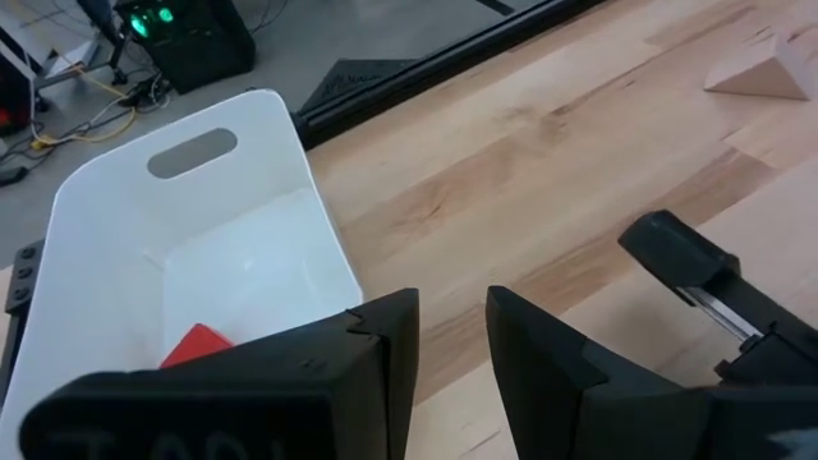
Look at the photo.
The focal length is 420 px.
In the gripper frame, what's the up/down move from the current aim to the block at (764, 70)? According to the wrist camera, the block at (764, 70) sits relative to the claw's center line at 65 millimeters up.
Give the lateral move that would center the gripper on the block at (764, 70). Seen from the wrist camera, the block at (764, 70) is offset from the fingertips by 216 millimeters to the right.
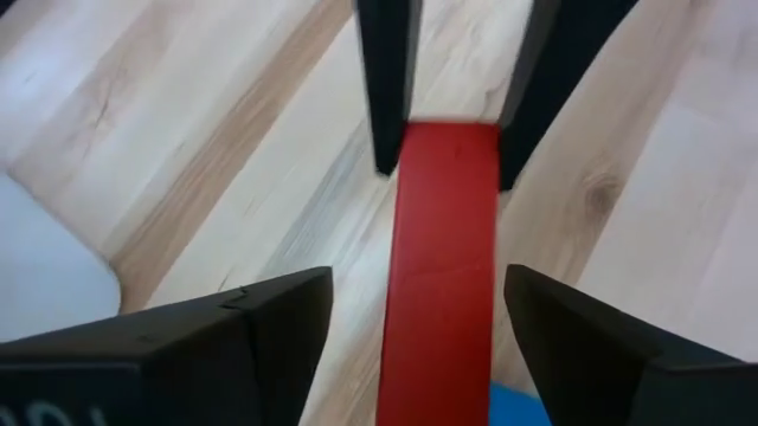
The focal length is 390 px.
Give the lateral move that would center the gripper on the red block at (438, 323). Seen from the wrist camera, the red block at (438, 323) is offset from the fingertips by 3 millimeters to the right.
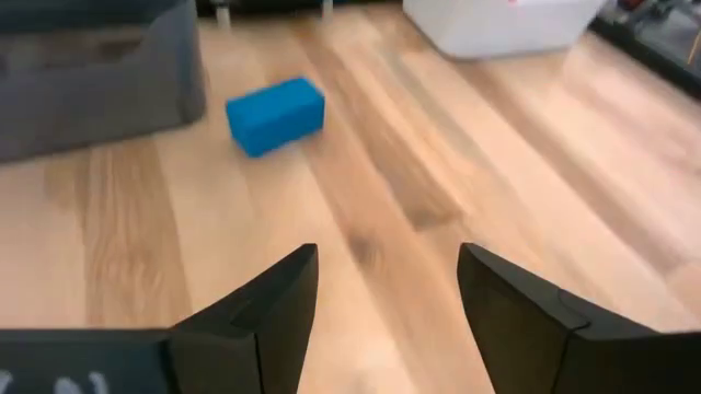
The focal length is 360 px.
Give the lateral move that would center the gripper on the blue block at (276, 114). Seen from the wrist camera, the blue block at (276, 114) is offset from the fingertips by 62 millimeters to the left.
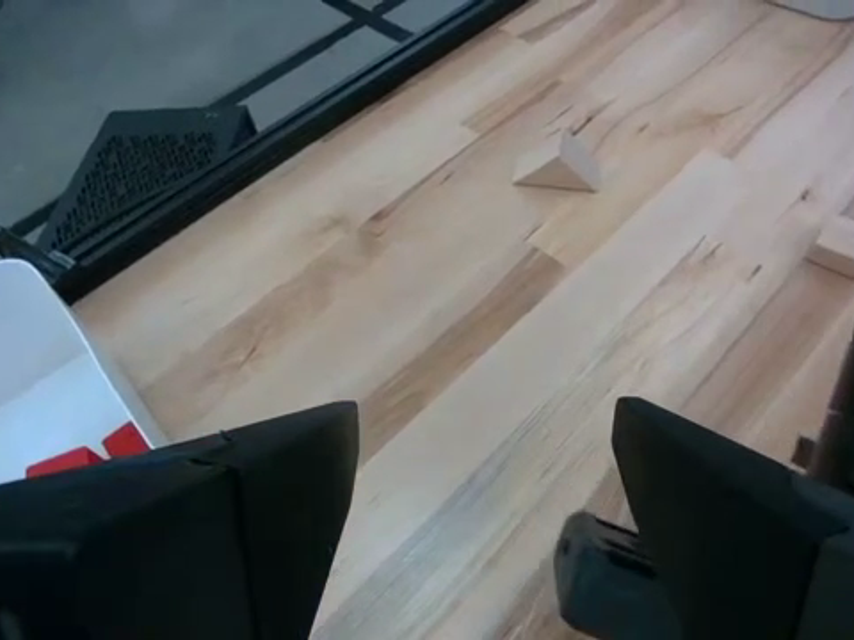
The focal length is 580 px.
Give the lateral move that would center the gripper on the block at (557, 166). Seen from the wrist camera, the block at (557, 166) is offset from the fingertips by 73 millimeters to the right.
